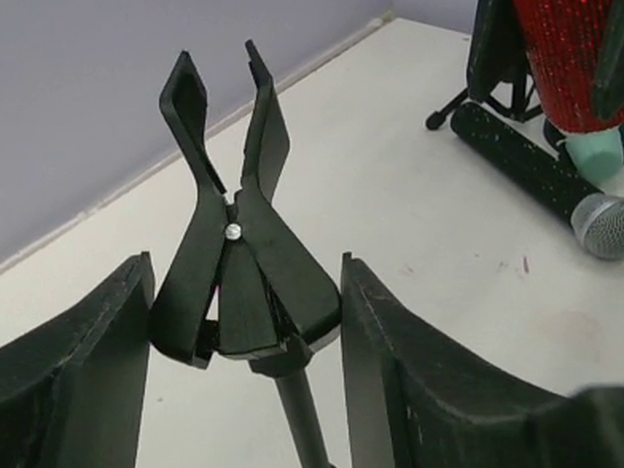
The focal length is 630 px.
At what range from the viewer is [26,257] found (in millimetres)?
626

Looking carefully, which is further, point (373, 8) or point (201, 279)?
point (373, 8)

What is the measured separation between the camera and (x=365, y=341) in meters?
0.106

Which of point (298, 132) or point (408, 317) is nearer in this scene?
point (408, 317)

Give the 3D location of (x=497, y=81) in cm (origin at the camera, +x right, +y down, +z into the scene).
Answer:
(6.7, -5.5, 22.5)

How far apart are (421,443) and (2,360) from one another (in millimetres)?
58

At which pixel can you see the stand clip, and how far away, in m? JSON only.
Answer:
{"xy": [237, 261], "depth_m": 0.144}

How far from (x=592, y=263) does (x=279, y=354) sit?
1.474ft

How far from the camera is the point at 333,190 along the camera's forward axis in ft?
2.092

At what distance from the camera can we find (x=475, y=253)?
55.0 centimetres

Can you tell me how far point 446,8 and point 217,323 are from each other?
838 mm

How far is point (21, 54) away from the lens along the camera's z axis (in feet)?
1.824

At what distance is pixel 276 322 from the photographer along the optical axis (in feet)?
0.458

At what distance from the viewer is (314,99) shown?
2.535 ft

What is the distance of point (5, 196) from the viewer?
603mm

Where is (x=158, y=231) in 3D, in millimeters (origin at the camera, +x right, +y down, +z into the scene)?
(-157, -3, 627)

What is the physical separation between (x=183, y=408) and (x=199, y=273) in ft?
1.186

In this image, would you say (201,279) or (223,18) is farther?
(223,18)
